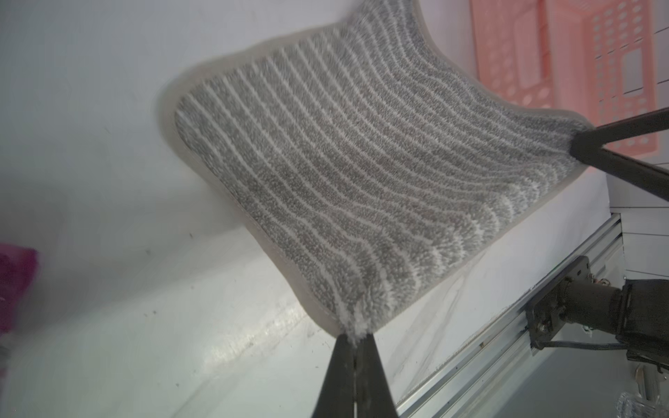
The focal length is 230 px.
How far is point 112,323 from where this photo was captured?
14.3cm

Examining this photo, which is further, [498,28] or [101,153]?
[498,28]

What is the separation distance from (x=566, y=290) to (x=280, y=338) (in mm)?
437

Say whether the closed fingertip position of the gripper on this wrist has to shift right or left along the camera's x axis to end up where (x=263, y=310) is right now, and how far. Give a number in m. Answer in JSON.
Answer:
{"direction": "left", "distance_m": 0.059}

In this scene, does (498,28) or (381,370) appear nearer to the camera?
(381,370)

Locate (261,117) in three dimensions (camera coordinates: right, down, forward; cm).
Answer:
(-5.8, -6.3, 17.2)

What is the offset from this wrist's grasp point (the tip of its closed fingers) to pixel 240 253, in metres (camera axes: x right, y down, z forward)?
(-0.074, -0.019, 0.079)

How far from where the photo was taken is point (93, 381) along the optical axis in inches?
5.48

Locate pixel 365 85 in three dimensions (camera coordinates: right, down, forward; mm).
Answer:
(23, -99, 201)

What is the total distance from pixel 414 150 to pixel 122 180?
19.8cm

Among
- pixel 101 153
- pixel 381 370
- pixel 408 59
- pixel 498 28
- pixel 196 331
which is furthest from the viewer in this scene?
pixel 498 28

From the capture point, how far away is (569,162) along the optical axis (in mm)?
149

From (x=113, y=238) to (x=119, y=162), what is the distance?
0.043 metres

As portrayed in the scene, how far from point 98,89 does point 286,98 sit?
0.112 m

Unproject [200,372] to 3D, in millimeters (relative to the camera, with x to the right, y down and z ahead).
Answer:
(-98, 109, 164)

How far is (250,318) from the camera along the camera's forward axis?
0.587 ft

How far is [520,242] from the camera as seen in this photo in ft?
1.106

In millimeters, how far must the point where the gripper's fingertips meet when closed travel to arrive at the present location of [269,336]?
115

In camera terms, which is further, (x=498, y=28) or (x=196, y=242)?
(x=498, y=28)

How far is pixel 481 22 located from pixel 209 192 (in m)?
0.331

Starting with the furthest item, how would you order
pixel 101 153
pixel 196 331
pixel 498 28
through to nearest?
pixel 498 28, pixel 196 331, pixel 101 153

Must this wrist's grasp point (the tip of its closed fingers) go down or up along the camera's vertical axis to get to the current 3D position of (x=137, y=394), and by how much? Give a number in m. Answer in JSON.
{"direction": "down", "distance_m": 0.061}

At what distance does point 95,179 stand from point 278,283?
5.12 inches

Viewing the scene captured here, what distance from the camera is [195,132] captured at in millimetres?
159

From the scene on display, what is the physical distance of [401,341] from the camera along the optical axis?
0.242 metres

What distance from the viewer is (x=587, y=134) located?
0.146 meters

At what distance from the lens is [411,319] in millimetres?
248
